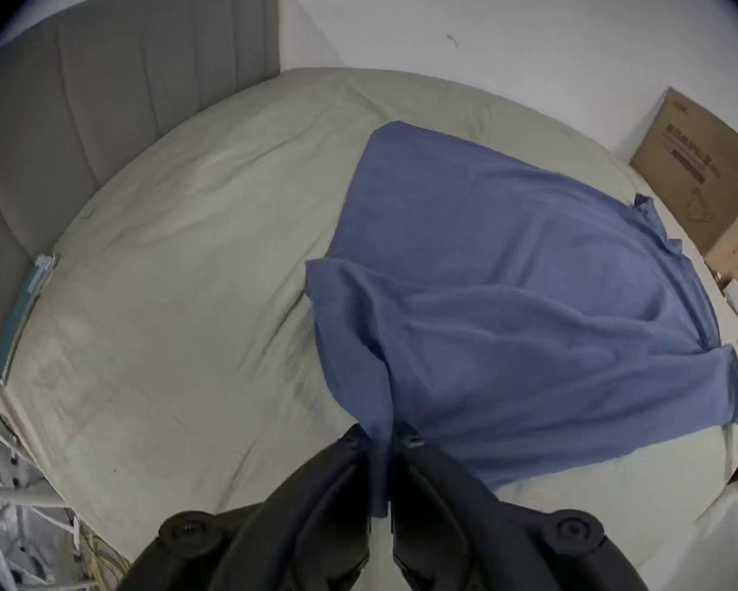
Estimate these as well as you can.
**For this photo, is the point at (x=392, y=156) or the point at (x=276, y=292) closer to the camera?**
Of the point at (x=392, y=156) and the point at (x=276, y=292), nearest the camera position is the point at (x=276, y=292).

**distance from camera to the point at (x=472, y=344)?**
The point at (x=472, y=344) has a depth from the camera of 13.6 cm.

**which of the point at (x=398, y=271) and the point at (x=315, y=411) does the camera see from farther away**
Seen from the camera, of the point at (x=398, y=271) and the point at (x=315, y=411) the further one is the point at (x=398, y=271).

**Tell me the distance from the camera to the point at (x=458, y=375).**
Measured from the camera, the point at (x=458, y=375) is 12.7 cm away.

**Tell me the distance from the camera to the point at (x=212, y=269).**
The point at (x=212, y=269) lies at roughly 15.4 cm from the camera.

**The point at (x=276, y=292) and the point at (x=398, y=271): distance?**
The point at (x=276, y=292) and the point at (x=398, y=271) sit about 7.5 cm from each other.

